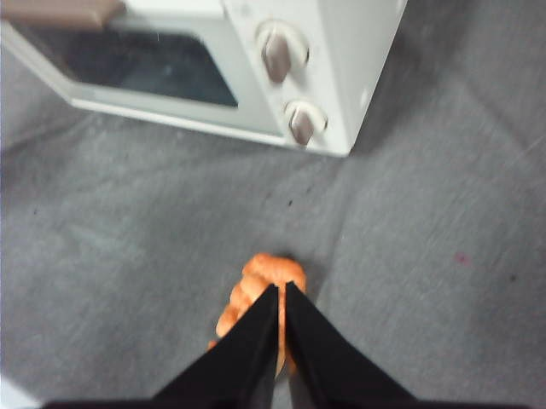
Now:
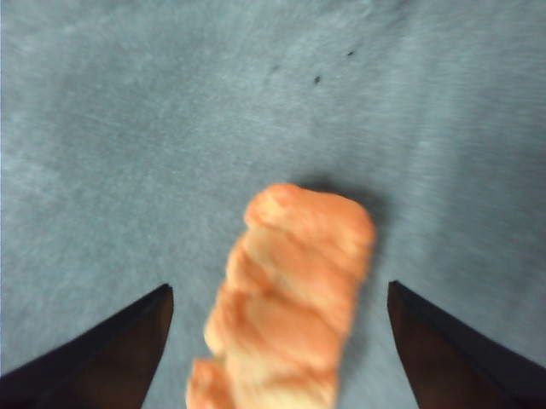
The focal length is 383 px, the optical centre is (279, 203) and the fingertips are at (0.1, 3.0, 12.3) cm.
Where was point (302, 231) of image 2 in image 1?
[268, 276]
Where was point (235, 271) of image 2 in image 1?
[234, 297]
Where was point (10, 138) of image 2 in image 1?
[120, 230]
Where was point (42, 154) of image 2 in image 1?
[137, 239]
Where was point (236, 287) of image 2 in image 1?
[234, 305]
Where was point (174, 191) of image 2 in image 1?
[208, 260]
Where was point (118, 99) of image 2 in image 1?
[183, 210]
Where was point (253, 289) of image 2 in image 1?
[241, 305]
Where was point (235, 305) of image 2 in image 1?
[232, 312]
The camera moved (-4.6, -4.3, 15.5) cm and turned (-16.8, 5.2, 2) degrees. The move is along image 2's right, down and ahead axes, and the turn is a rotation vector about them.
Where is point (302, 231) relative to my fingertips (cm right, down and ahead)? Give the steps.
Same point in image 1: (268, 276)
Lens distortion: small
With the camera's turn undone = (268, 276) rotated by (16.8, -5.2, -2) degrees = (234, 164)
Parallax in x = 234 - 302 = -68 px
Pixels from centre = 234 - 279 = -45 px
Depth = (focal length · move right - pixels from centre · move ahead) / parallax = (383 · (-4.6) - (-45) · 15.5) / (-68) = (-1761.8 - (-697.5)) / (-68) = -1064.3 / (-68) = 15.7 cm
Right of the camera = (x - centre x) · depth / focal length = (302 - 279) · 15.7 / 383 = 0.9 cm
Down from the camera = (y - centre y) · depth / focal length = (231 - 203) · 15.7 / 383 = 1.1 cm
Offset = (right, down, depth) - fingertips = (0.9, 1.1, 15.7) - (0.1, 3.0, 12.3) = (0.8, -1.9, 3.4) cm
Between the fingers? no
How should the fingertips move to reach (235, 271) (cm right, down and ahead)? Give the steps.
Same point in image 1: (234, 297)
Lens distortion: small
With the camera's turn undone = (234, 297) rotated by (16.8, -5.2, -2) degrees = (201, 185)
Parallax in y = 185 - 271 = -86 px
Pixels from centre = 185 - 203 = -18 px
Depth = (focal length · move down - pixels from centre · move ahead) / parallax = (383 · (-4.3) - (-18) · 15.5) / (-86) = (-1646.9 - (-279)) / (-86) = -1367.9 / (-86) = 15.9 cm
Right of the camera = (x - centre x) · depth / focal length = (235 - 279) · 15.9 / 383 = -1.8 cm
Down from the camera = (y - centre y) · depth / focal length = (271 - 203) · 15.9 / 383 = 2.8 cm
Offset = (right, down, depth) - fingertips = (-1.8, 2.8, 15.9) - (0.1, 3.0, 12.3) = (-1.9, -0.2, 3.6) cm
Between the fingers? no
